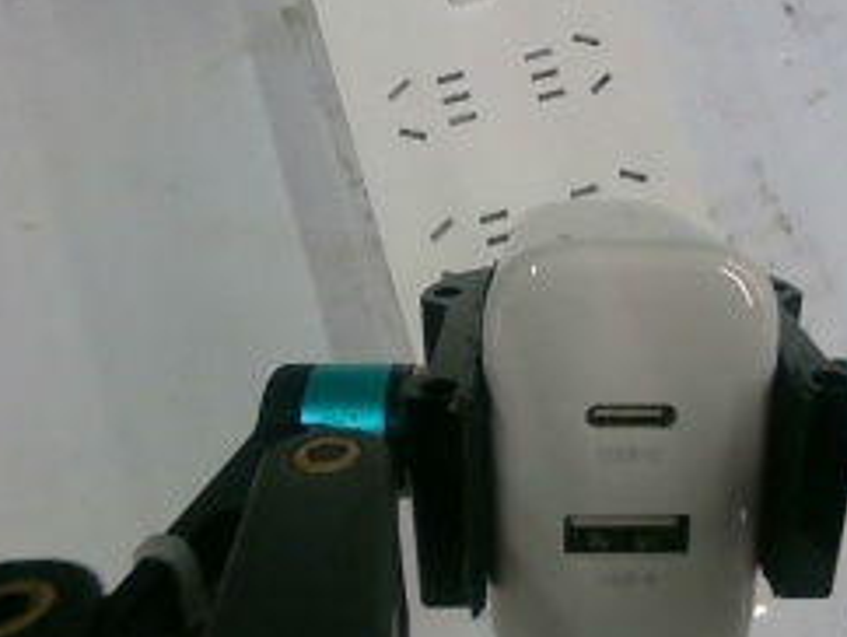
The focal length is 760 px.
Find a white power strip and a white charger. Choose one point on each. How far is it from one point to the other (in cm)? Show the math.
White power strip: at (498, 82), depth: about 20.6 cm
White charger: at (631, 313), depth: about 8.8 cm
Gap in the image plane: about 7.6 cm
Depth gap = 20.6 - 8.8 = 11.8 cm
Straight-line distance = sqrt(gap in the image plane^2 + depth gap^2) = sqrt(7.6^2 + 11.8^2) = 14.0 cm
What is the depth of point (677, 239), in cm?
8.9
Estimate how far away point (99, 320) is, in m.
0.222
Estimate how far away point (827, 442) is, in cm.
8.6
